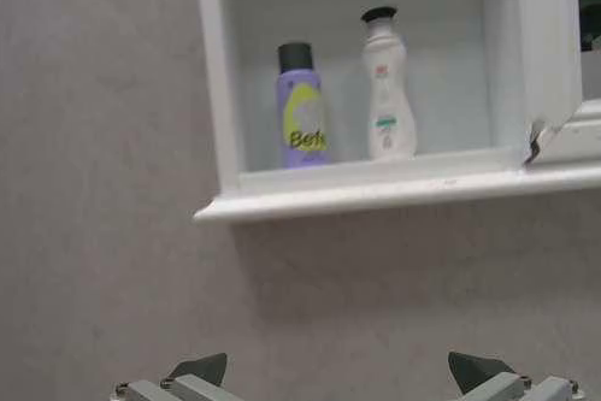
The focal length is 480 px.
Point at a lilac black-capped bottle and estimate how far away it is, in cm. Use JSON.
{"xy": [300, 96], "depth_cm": 44.2}
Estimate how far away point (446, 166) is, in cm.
41.5
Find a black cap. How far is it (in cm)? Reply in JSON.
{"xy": [294, 53], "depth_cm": 44.5}
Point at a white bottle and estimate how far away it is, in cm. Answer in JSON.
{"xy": [393, 125], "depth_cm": 44.8}
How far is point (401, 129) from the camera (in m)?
0.448
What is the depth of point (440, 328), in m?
0.530
